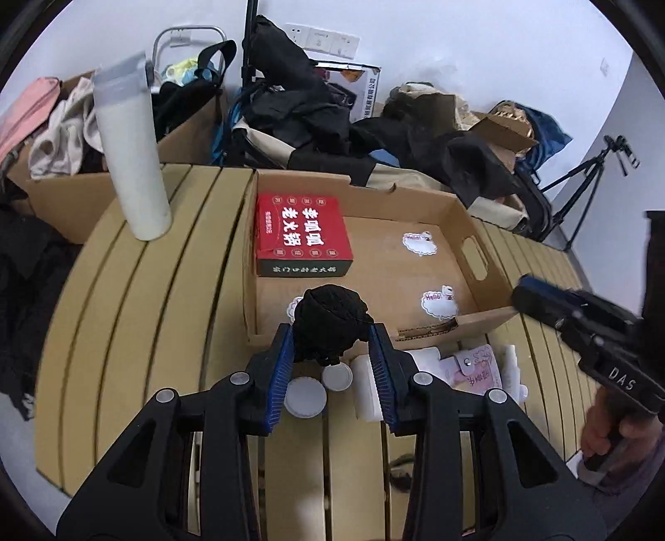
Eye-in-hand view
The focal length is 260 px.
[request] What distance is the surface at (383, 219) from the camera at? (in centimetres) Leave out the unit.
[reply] 38.7
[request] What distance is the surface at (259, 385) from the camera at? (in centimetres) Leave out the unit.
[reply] 7.5
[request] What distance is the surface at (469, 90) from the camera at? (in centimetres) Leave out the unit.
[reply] 67.6
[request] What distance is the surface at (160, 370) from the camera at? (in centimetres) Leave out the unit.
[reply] 19.4
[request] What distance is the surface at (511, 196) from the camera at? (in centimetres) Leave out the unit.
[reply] 60.9
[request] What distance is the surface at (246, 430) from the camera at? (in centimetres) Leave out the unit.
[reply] 6.3
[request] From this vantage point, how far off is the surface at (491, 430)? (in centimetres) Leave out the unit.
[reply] 4.9
